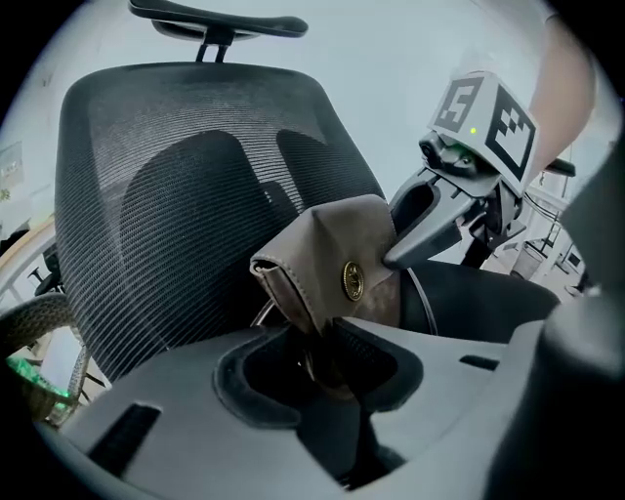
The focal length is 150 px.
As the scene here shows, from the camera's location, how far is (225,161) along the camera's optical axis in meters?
0.12

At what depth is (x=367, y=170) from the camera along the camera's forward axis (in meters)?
0.27

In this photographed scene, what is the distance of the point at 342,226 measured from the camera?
0.12 metres

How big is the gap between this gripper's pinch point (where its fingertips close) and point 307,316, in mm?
30

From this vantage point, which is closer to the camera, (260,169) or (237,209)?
(237,209)

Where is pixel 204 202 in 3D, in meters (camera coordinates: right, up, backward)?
(-0.089, 0.036, -0.101)

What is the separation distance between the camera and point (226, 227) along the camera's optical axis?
10.9 centimetres

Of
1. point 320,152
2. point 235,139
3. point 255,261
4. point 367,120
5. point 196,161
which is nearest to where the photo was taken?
point 255,261

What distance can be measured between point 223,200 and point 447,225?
0.18 meters

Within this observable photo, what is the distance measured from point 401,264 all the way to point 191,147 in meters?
0.23

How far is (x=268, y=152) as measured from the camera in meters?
0.15

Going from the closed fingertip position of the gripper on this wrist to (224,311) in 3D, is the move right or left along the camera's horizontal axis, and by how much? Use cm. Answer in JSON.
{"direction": "left", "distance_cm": 7.6}

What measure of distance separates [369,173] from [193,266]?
1.027 feet

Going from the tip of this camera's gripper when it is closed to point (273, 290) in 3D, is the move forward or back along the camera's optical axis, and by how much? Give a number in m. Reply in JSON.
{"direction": "back", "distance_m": 0.035}

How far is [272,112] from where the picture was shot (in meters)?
0.17

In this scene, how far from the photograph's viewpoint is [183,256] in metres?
0.09

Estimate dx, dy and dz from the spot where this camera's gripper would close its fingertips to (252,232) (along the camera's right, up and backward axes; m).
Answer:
(-0.062, 0.066, -0.012)

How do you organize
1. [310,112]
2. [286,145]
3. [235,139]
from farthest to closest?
[310,112] → [286,145] → [235,139]

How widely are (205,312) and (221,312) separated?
1.1 cm

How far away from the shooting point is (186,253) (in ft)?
0.29

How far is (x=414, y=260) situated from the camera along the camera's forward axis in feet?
0.40

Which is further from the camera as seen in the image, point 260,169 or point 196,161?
point 260,169

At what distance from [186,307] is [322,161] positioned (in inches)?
9.21

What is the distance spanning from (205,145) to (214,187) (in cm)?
5.2

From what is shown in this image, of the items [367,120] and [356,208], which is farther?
[367,120]

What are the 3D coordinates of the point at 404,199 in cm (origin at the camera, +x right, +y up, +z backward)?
(10.5, 5.6, -15.2)

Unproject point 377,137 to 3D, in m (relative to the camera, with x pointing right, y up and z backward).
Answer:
(0.254, 0.445, -0.487)
